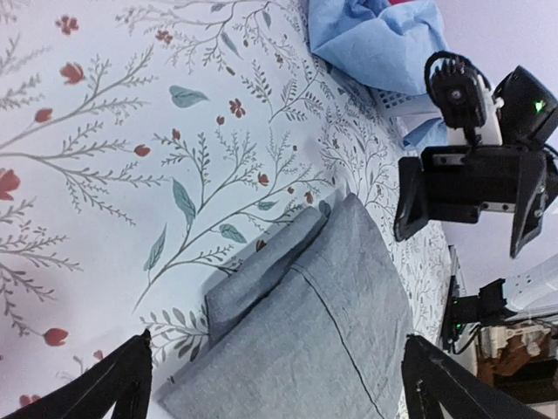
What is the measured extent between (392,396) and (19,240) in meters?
0.31

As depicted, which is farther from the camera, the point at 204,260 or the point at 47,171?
the point at 204,260

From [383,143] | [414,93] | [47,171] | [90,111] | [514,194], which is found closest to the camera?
[47,171]

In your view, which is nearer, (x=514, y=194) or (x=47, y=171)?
(x=47, y=171)

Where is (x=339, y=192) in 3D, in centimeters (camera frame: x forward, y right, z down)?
(30.7, 6.6, -1.4)

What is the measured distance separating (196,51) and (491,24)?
25.48 inches

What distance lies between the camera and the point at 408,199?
217 millimetres

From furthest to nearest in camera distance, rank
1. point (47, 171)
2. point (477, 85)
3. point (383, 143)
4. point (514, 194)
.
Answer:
point (383, 143)
point (514, 194)
point (477, 85)
point (47, 171)

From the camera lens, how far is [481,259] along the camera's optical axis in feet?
2.24

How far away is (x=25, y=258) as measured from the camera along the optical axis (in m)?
0.10

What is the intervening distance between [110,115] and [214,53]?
11.3 cm

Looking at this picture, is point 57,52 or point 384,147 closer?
point 57,52

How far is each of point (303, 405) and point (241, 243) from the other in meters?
0.12

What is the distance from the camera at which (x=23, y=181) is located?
0.11m

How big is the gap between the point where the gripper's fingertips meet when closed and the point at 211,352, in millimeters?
66

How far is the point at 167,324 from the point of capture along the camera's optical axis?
145mm

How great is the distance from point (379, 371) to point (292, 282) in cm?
13.2

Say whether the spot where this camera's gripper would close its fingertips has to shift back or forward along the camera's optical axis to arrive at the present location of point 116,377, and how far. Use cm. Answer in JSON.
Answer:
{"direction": "back", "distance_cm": 2.5}

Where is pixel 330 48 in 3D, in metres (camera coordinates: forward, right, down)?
(0.333, 0.067, -0.196)

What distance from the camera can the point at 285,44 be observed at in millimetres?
309

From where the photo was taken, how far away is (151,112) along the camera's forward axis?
16.9 centimetres

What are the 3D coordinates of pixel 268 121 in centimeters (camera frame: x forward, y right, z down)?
(24.9, -0.7, -7.2)

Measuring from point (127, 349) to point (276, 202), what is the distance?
168 mm

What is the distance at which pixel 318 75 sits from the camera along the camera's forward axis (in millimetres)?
345

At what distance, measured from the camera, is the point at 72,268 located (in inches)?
4.59

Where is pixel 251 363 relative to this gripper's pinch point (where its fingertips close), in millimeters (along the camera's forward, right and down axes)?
(55, -14, 36)

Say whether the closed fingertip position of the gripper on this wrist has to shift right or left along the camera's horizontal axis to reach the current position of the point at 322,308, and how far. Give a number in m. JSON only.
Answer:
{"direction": "right", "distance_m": 0.031}
